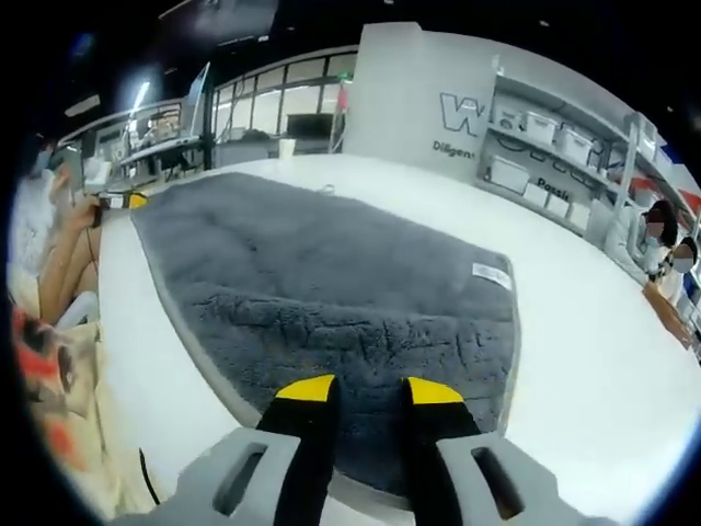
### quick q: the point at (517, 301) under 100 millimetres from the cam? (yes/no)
No

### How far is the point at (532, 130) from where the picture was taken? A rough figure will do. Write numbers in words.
One thousand two hundred fifty-nine millimetres

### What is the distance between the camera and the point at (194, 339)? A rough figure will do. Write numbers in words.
One hundred twenty-two millimetres

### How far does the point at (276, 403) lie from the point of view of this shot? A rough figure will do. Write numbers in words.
Seventy-nine millimetres

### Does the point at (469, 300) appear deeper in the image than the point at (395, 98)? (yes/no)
No

